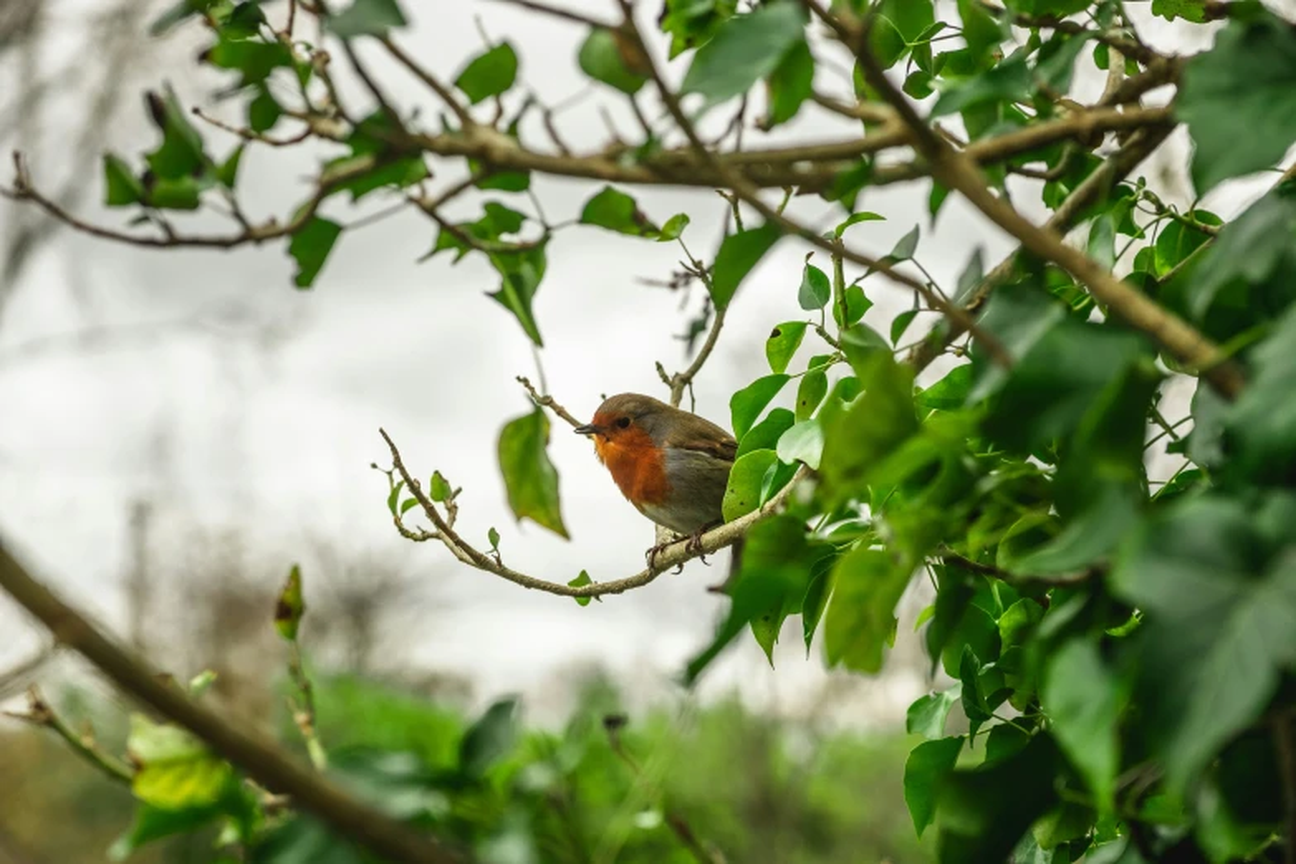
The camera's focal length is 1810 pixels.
Measure the width of the bird from the image. Roughly is fine. 6 centimetres or so.
What's the z-distance of the bird from the camera? Roughly is fine. Approximately 95 centimetres.
